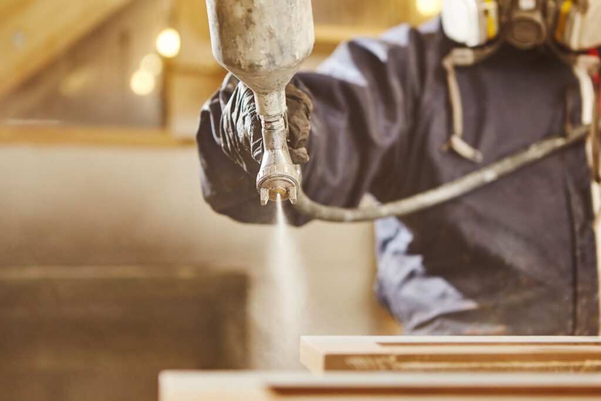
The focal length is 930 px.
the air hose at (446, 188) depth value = 117.2 cm
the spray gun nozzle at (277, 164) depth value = 82.7 cm
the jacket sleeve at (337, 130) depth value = 111.6 cm
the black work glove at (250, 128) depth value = 87.0 cm
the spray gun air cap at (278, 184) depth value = 82.8 cm
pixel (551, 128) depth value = 121.0 cm
